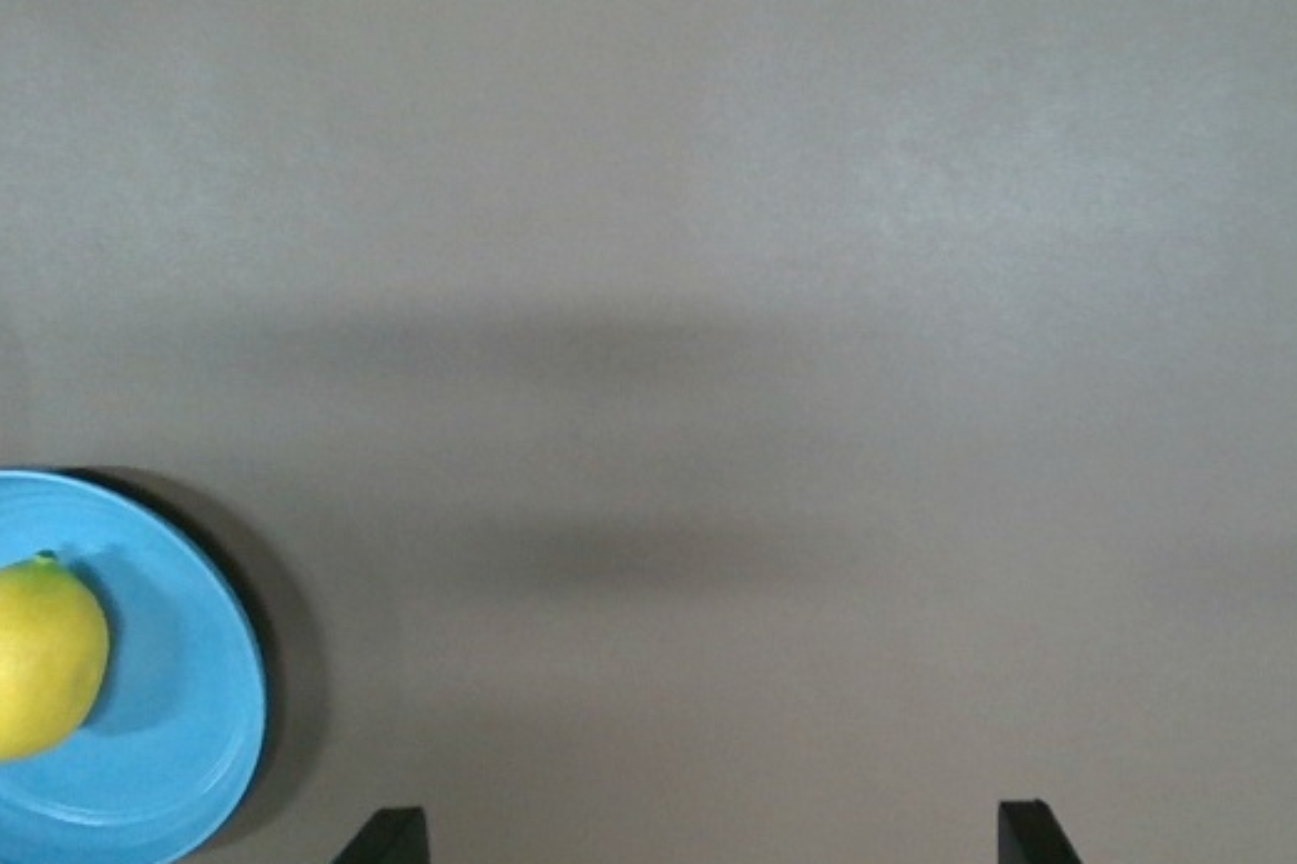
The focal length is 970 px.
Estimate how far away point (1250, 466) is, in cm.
41.7
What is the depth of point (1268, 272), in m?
0.40
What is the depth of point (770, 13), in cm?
38.7
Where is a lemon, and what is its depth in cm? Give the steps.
Pixel: (36, 656)
Opposite edges: (44, 554), (44, 750)
Span in the image = 750 − 554 = 196 px
Real span ≈ 8.4 cm
Depth = focal length × real span ÷ span in the image = 970 × 8.4 ÷ 196 = 41.6 cm
